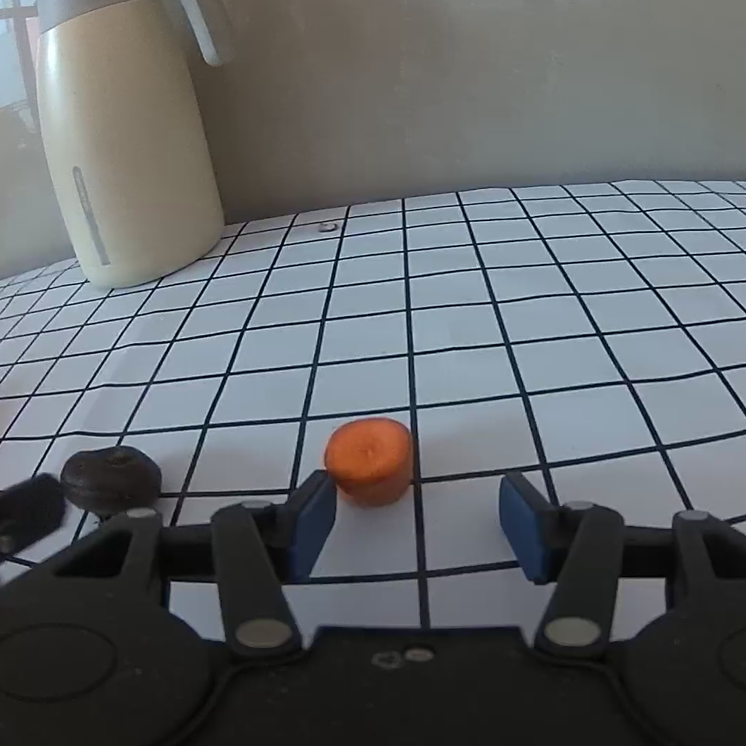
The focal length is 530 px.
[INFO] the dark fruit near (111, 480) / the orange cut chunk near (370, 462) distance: 98 mm
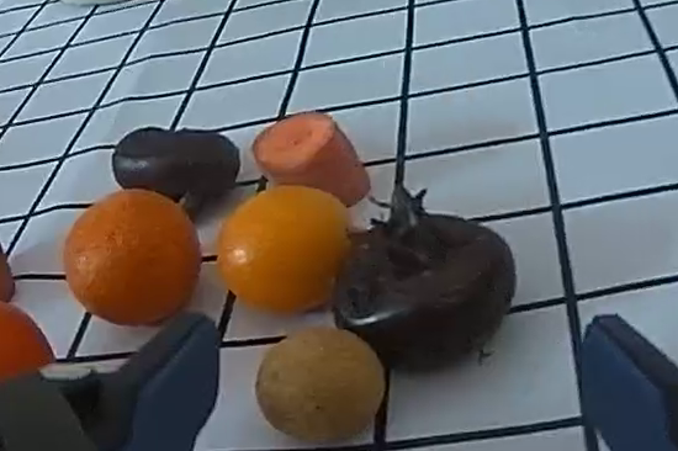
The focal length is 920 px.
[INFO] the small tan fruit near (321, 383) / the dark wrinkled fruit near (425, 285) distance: 34 mm
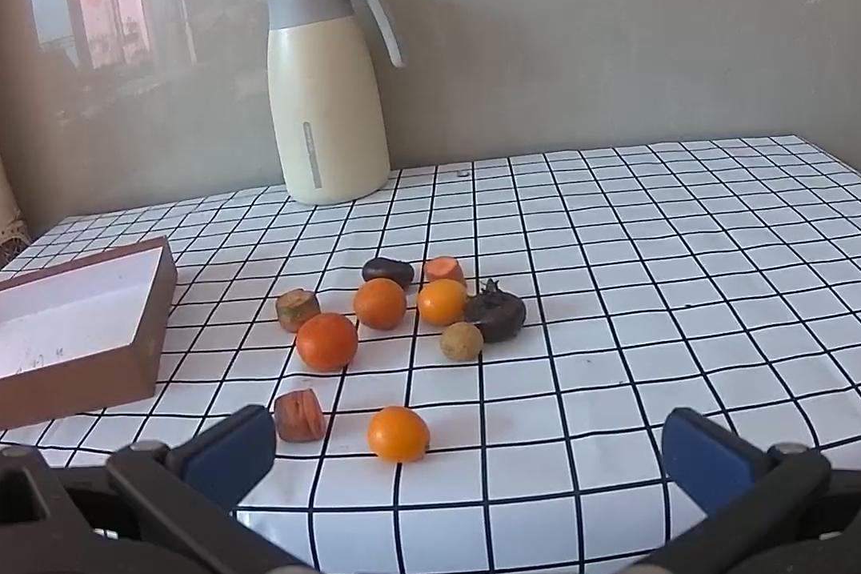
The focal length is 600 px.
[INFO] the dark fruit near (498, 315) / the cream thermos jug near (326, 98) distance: 361 mm
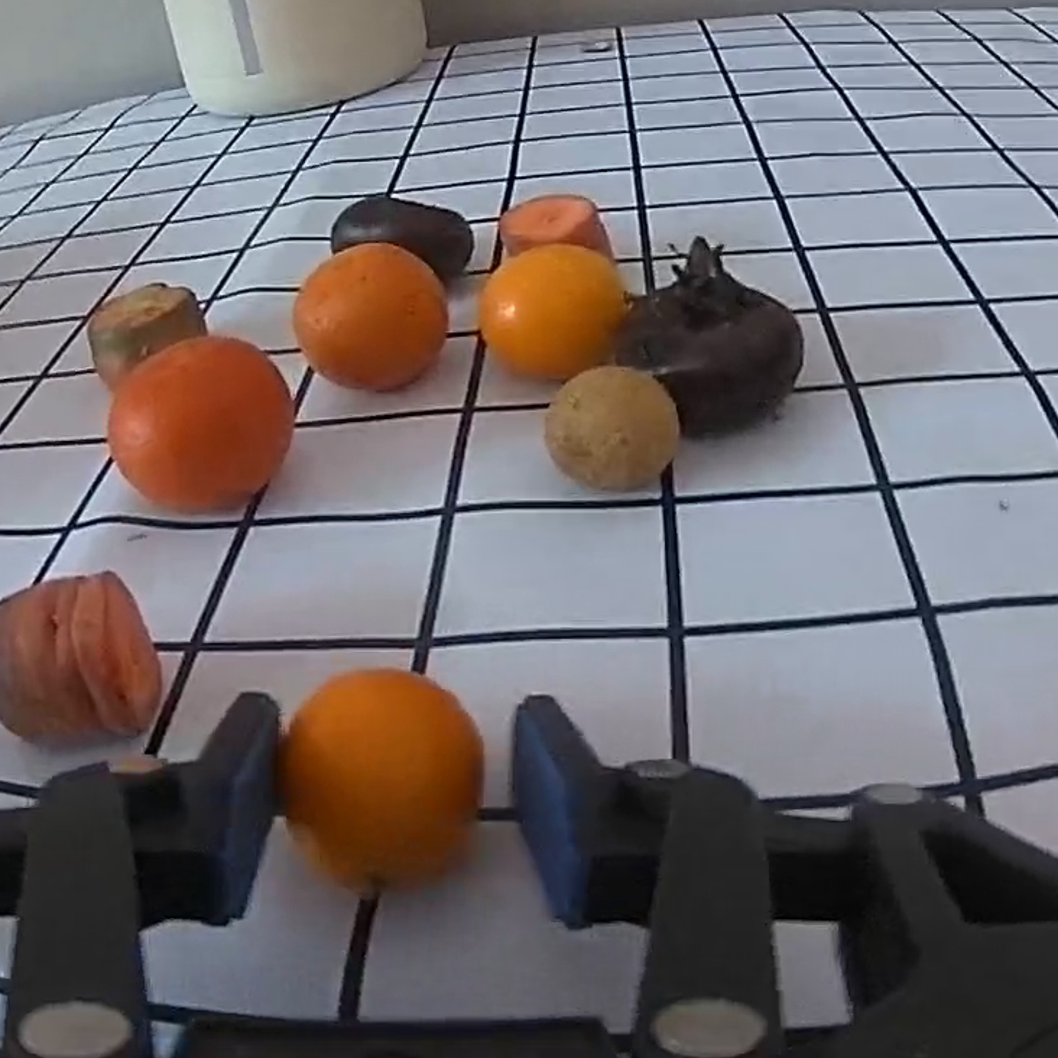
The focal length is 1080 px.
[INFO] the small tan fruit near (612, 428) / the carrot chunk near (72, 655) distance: 112 mm
